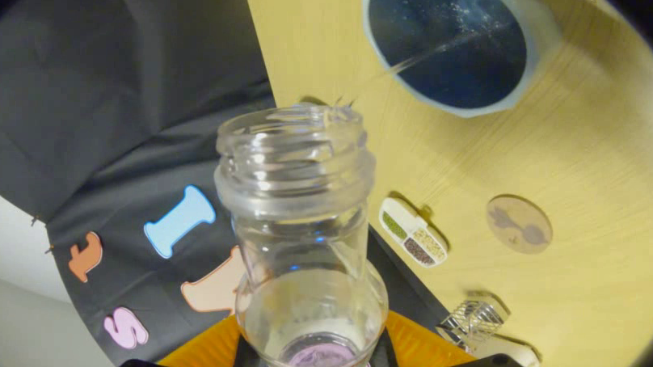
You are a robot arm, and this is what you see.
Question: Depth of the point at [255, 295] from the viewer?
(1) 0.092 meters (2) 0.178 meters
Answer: (1)

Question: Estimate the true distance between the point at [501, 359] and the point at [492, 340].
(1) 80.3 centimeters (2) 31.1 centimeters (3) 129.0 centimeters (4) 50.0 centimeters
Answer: (4)

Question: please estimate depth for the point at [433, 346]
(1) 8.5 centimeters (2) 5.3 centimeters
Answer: (1)

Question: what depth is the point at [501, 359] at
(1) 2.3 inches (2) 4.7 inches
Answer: (1)

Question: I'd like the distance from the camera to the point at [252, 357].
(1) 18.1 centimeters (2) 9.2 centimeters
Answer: (2)

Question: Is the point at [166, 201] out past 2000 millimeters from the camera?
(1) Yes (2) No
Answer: (2)

